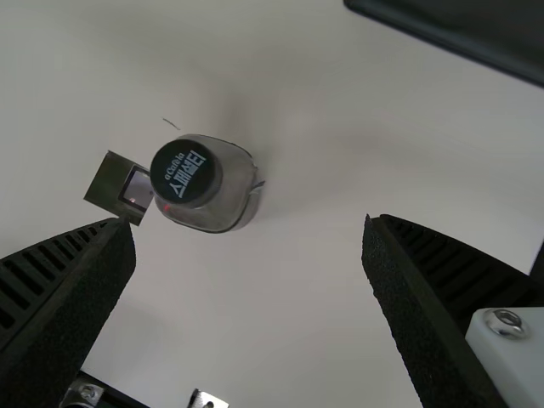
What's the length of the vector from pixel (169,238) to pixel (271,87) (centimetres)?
Around 19.4 centimetres
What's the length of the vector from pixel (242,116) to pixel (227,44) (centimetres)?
Around 8.4 centimetres
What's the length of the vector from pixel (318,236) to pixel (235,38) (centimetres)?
Around 23.3 centimetres
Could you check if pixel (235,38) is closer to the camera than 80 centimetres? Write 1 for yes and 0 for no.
1
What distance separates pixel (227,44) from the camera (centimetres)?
Around 36.4 centimetres
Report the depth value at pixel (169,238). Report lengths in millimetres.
Around 353 millimetres
